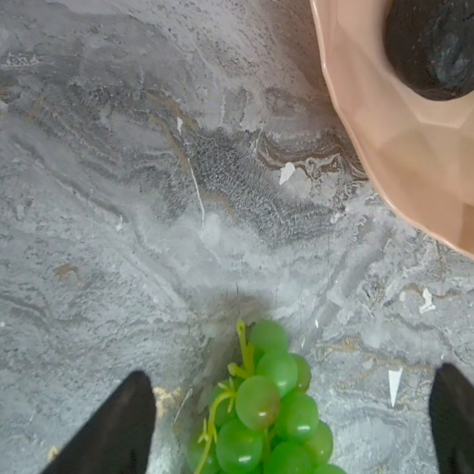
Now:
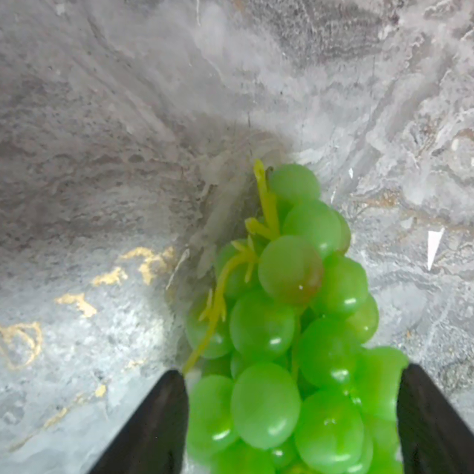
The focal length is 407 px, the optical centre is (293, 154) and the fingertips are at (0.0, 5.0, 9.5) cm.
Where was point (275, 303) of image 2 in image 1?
[247, 428]
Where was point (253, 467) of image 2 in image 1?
out of view
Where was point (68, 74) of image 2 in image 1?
[119, 267]
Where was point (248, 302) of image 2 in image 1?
[229, 428]
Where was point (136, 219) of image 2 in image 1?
[156, 365]
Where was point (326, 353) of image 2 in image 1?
[285, 469]
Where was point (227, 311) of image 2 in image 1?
[215, 436]
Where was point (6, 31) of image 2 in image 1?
[86, 244]
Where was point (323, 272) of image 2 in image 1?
[280, 403]
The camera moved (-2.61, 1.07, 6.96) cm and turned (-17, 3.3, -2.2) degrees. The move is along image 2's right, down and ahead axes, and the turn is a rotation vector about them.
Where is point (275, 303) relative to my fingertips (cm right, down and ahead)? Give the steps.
Match in image 1: (247, 428)
Lens distortion: small
Without the rotation = (247, 428) rotated by (17, -3.3, 2.2) degrees = (224, 277)
Disparity in x = 224 - 275 = -51 px
Pixels from centre = 224 - 293 = -69 px
Depth = (focal length · move right - pixels from centre · move ahead) / disparity = (407 · (-2.61) - (-69) · 6.96) / (-51) = (-1062.27 - (-480.24)) / (-51) = -582.03 / (-51) = 11.4 cm
Right of the camera ≈ -0.5 cm
Down from the camera ≈ 3.9 cm
Offset = (right, down, depth) - fingertips = (-0.5, 3.9, 11.4) - (0.0, 5.0, 9.5) = (-0.5, -1.1, 1.9) cm
Is that point where the fingertips would close? no
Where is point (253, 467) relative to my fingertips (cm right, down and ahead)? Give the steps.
Match in image 1: out of view, so can't triangulate
Depth by eye ≈ 10.5 cm
Right of the camera ≈ -1.0 cm
Down from the camera ≈ 7.5 cm
Offset = (right, down, depth) - fingertips = (-1.0, 7.5, 10.5) - (0.0, 5.0, 9.5) = (-1.0, 2.5, 1.0) cm
Is that point where the fingertips would close? no
